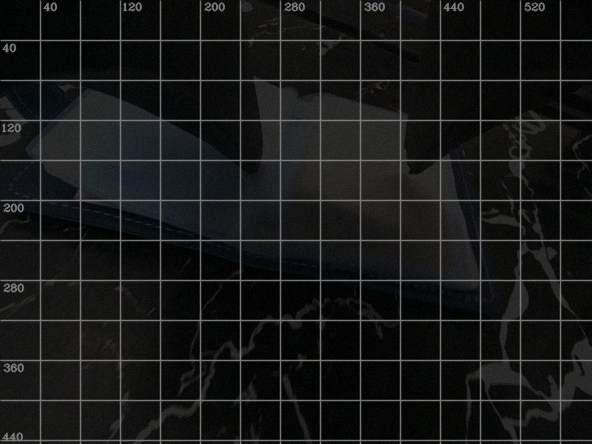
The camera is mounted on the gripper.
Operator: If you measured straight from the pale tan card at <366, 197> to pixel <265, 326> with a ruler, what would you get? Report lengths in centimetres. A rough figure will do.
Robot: ~6 cm.
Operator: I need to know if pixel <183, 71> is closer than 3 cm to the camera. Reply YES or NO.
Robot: NO.
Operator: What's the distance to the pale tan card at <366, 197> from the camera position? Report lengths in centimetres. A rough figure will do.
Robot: ~15 cm.
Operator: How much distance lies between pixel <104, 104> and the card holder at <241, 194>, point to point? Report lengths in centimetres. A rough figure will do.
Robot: ~7 cm.
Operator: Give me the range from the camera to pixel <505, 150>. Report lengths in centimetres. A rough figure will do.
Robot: ~21 cm.
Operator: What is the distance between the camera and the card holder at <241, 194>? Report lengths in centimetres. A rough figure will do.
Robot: ~14 cm.
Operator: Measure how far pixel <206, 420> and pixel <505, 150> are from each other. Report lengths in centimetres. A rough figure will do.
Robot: ~19 cm.
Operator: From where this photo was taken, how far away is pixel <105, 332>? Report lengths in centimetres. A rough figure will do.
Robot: ~11 cm.
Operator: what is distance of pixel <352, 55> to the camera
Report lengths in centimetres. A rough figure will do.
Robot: ~25 cm.
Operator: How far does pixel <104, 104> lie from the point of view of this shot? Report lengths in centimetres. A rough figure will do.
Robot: ~16 cm.
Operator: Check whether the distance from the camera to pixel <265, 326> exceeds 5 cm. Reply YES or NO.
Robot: YES.
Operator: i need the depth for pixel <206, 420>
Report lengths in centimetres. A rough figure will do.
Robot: ~10 cm.
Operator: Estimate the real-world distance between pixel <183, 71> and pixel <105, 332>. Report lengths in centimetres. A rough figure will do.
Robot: ~7 cm.
